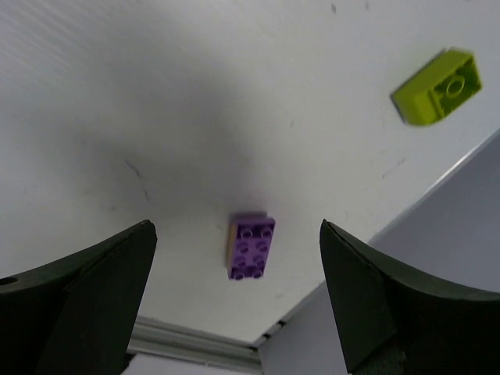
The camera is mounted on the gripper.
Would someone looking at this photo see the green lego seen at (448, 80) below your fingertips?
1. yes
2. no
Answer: 2
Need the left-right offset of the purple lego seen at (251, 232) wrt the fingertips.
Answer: Right 0.7 centimeters.
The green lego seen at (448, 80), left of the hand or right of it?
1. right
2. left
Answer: 1
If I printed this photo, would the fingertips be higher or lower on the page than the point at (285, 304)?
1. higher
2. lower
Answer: 1
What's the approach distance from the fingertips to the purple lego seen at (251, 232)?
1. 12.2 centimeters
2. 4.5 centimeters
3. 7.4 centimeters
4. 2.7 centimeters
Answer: 2
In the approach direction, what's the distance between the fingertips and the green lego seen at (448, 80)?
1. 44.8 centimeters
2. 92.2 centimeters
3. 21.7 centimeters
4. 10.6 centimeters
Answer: 4
